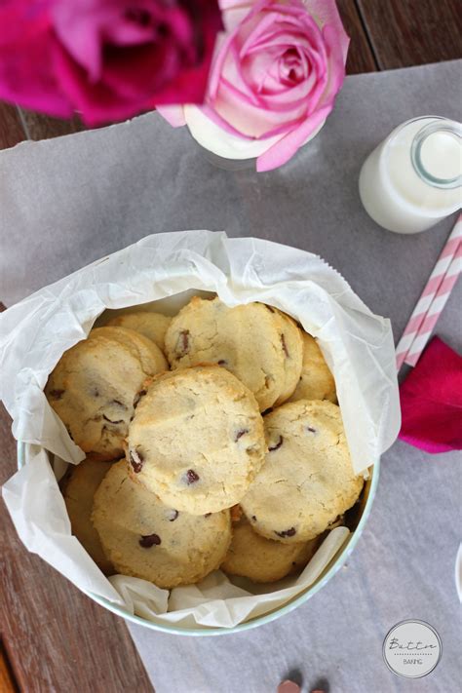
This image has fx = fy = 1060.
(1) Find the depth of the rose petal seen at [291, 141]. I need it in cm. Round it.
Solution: 51
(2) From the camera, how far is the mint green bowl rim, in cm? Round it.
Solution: 52
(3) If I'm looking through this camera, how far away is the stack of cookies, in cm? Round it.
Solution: 52
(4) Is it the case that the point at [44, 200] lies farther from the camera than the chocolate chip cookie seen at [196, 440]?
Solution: Yes
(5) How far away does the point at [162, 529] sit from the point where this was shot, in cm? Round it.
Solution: 54
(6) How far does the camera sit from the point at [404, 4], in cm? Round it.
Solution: 63
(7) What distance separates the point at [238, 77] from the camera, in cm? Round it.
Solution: 48
